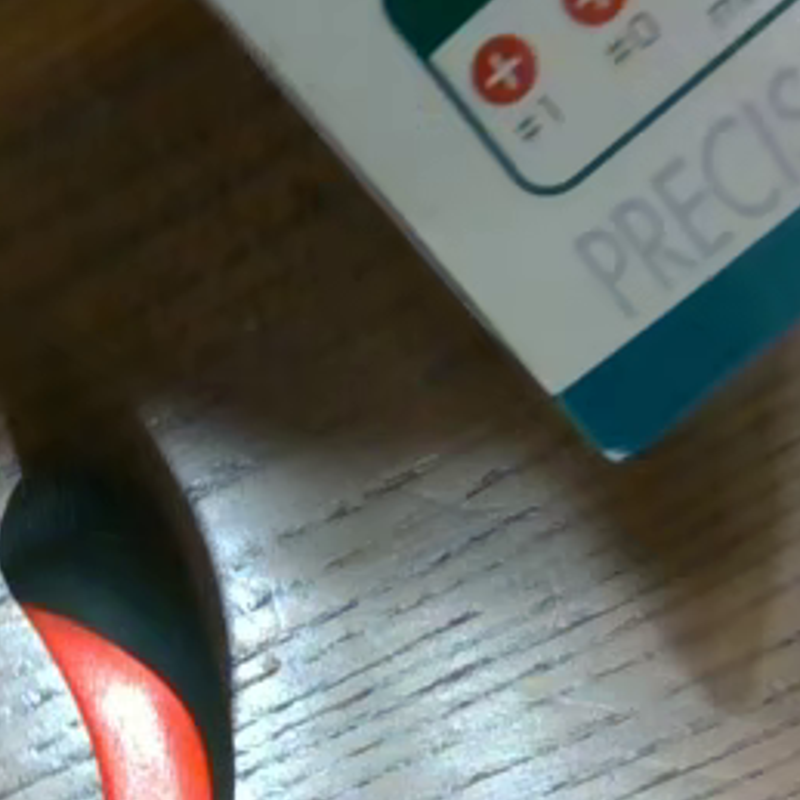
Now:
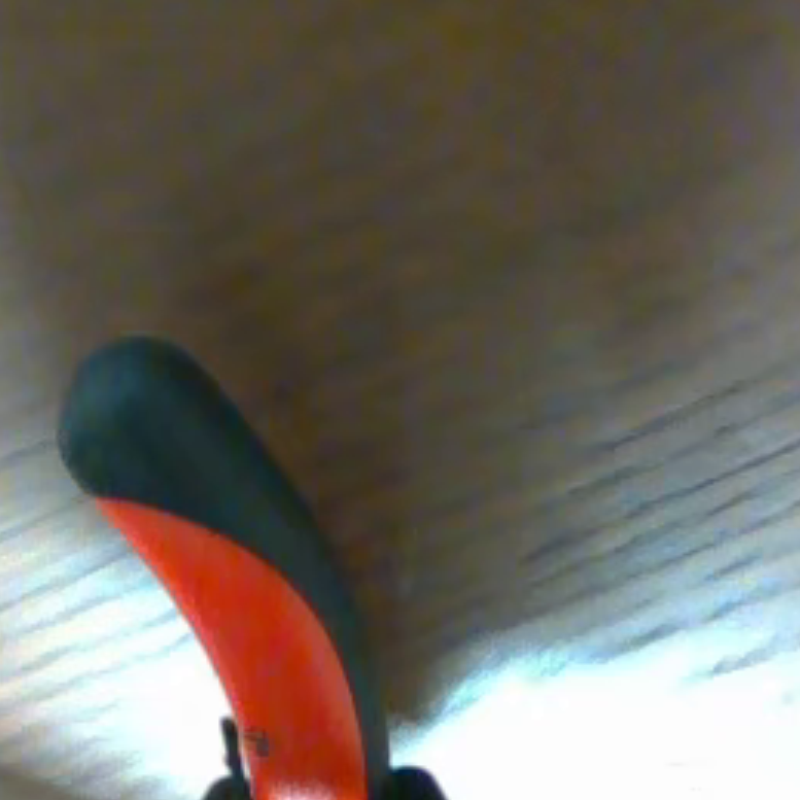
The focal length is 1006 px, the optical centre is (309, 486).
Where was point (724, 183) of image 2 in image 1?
[313, 446]
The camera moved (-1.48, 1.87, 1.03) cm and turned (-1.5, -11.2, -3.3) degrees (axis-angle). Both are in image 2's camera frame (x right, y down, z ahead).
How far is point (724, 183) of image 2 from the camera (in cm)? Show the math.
In image 1: (313, 446)
Lens distortion: small
Without the rotation = (313, 446) rotated by (1.5, 11.2, 3.3) degrees = (516, 424)
Disparity in y = 424 - 183 = 241 px
Pixels from centre = 424 - 486 = -62 px
Depth = (focal length * move down - pixels from centre * move ahead) / disparity = (1006 * 1.87 - (-62) * 1.03) / 241 = (1881.22 - (-63.86)) / 241 = 1945.08 / 241 = 8.1 cm
